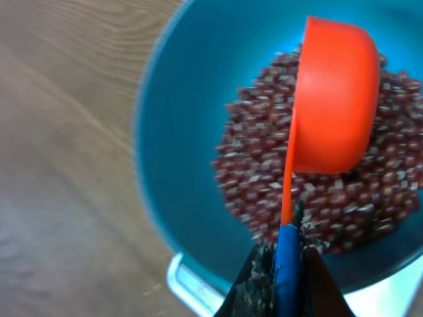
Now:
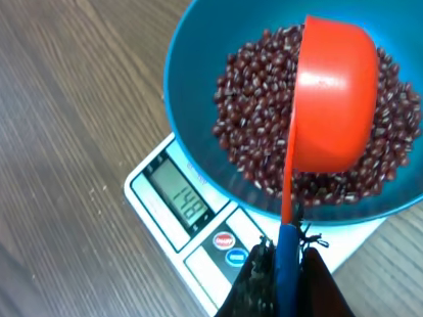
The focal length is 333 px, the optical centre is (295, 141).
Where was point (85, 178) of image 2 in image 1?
[138, 283]
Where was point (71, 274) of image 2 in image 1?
out of view
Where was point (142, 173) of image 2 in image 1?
[183, 262]
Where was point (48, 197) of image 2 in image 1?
[114, 312]
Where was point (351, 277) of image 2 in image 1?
out of view
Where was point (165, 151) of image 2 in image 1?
hidden
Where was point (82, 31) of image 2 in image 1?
[95, 143]
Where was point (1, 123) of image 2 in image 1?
[59, 254]
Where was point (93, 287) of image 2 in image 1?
out of view
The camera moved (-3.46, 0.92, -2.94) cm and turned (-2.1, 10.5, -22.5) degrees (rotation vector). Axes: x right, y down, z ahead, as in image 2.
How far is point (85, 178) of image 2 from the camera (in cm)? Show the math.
In image 1: (138, 283)
Lens distortion: small
Corrected for the turn = (138, 283) rotated by (2.1, -10.5, 22.5) degrees = (12, 195)
Shift in x = 12 − 85 = -73 px
Pixels from centre = 12 − 295 = -283 px
Depth = (focal length × move right − pixels from centre × move ahead) / shift = (333 × (-3.46) − (-283) × (-2.94)) / (-73) = (-1152.18 − 832.02) / (-73) = -1984.2 / (-73) = 27.2 cm
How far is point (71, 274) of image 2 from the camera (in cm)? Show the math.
In image 1: out of view, so can't triangulate
Depth by eye ≈ 24.8 cm
